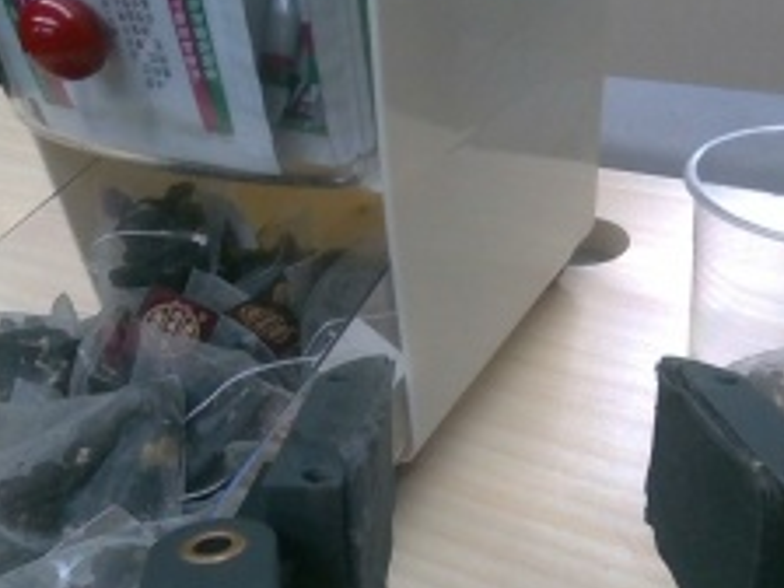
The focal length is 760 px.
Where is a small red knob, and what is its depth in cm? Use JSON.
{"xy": [61, 26], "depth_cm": 15.7}
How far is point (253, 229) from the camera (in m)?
0.230
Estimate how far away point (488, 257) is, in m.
0.232
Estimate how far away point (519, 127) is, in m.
0.229
